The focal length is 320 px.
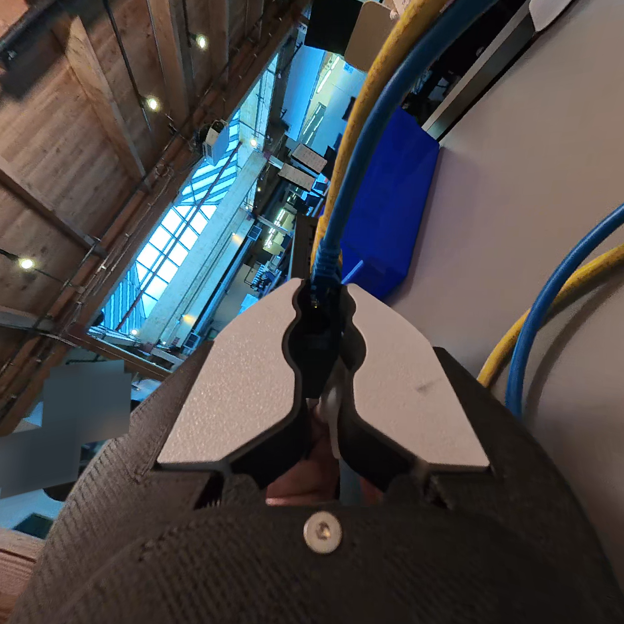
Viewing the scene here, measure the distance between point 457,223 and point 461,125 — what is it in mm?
220

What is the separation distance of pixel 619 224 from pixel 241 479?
0.167 m

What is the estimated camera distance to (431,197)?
38.7 cm

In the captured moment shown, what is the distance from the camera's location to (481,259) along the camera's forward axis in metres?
0.222

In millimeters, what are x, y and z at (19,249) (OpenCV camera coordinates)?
(-3269, -724, 3780)

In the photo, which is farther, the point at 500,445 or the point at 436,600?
the point at 500,445

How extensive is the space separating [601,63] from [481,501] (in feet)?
0.968

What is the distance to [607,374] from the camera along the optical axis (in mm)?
113

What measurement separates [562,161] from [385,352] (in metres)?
0.201

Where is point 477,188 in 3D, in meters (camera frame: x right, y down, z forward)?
(0.152, -0.113, 0.285)

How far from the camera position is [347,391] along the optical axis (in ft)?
0.259

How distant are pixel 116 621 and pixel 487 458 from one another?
2.54 inches

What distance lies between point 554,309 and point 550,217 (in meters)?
0.066

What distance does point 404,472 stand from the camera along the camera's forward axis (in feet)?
0.212

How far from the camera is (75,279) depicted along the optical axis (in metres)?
4.845

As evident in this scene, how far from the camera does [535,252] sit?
7.00 inches

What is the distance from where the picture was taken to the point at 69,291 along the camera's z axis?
15.762 feet

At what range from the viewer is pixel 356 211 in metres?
0.331

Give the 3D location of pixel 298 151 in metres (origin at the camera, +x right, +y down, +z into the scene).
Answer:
(-0.103, -1.565, 3.102)
